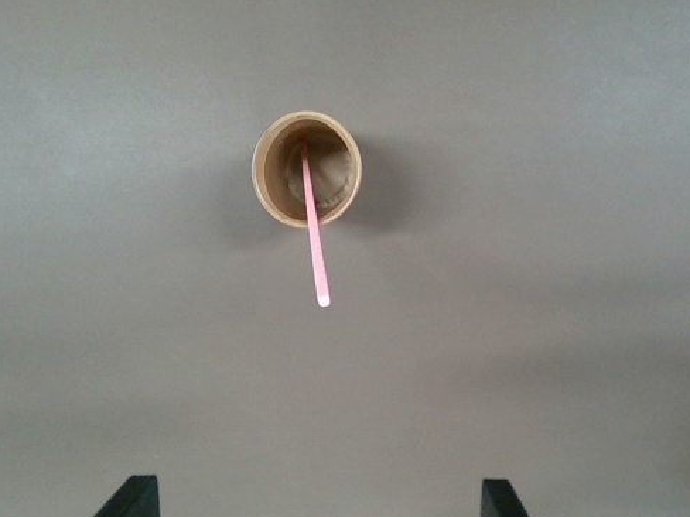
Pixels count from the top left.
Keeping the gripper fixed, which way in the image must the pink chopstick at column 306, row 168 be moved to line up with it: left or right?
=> right
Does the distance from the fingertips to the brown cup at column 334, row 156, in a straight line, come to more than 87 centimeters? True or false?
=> False
